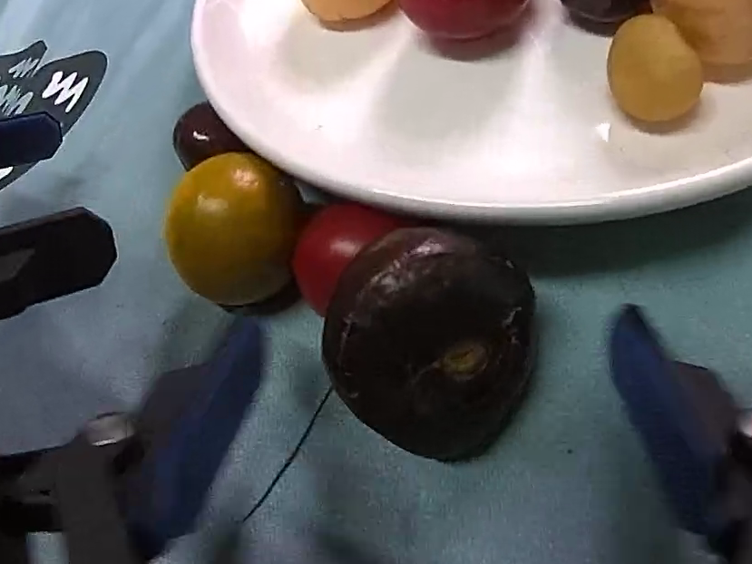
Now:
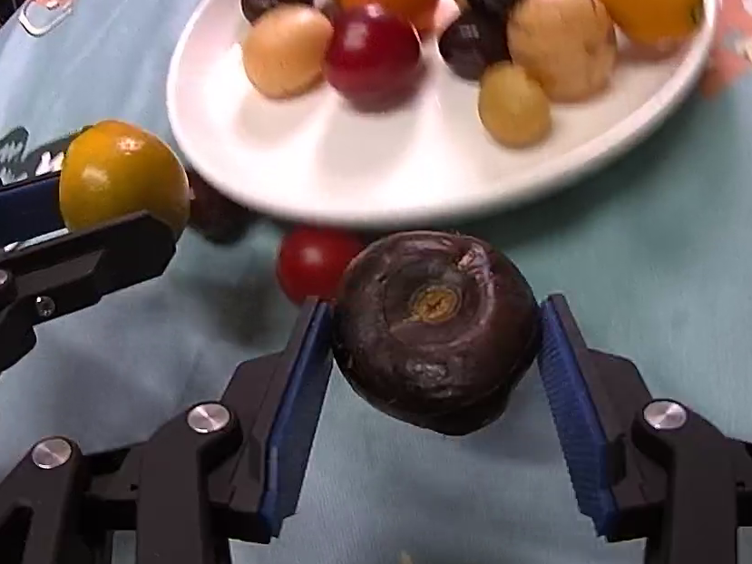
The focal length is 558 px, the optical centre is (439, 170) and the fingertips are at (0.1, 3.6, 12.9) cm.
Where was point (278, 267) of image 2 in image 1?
[297, 258]
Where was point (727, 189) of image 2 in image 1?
out of view
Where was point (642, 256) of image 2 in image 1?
out of view
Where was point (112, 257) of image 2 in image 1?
[39, 263]
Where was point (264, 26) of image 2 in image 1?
out of view
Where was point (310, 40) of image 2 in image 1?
out of view
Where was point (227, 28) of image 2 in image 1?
out of view
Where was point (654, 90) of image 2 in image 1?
out of view
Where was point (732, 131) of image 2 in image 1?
out of view
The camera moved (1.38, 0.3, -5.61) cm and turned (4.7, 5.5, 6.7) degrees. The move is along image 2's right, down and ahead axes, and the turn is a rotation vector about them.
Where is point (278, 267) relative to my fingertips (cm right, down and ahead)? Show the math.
Same point in image 1: (297, 258)
Lens distortion: small
Corrected for the turn = (297, 258) rotated by (-4.7, -5.5, -6.7) degrees = (250, 329)
Shift in y = 329 - 267 = 62 px
Pixels from centre = 329 - 170 = 159 px
Depth = (focal length · move down - pixels from centre · move ahead) / shift = (558 · 0.3 - 159 · (-5.61)) / 62 = (167.4 - (-891.99)) / 62 = 1059.39 / 62 = 17.1 cm
Right of the camera ≈ -5.1 cm
Down from the camera ≈ 3.1 cm
From the fingertips = (right, down, depth) - fingertips = (-5.1, 3.1, 17.1) - (0.1, 3.6, 12.9) = (-5.2, -0.5, 4.2) cm
Is that point where the fingertips would close? no
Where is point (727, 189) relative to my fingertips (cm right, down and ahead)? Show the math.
Same point in image 1: out of view, so can't triangulate
Estimated depth ≈ 18.0 cm
Right of the camera ≈ 10.3 cm
Down from the camera ≈ 0.7 cm
From the fingertips = (right, down, depth) - fingertips = (10.3, 0.7, 18.0) - (0.1, 3.6, 12.9) = (10.2, -2.9, 5.1) cm
Is that point where the fingertips would close? no
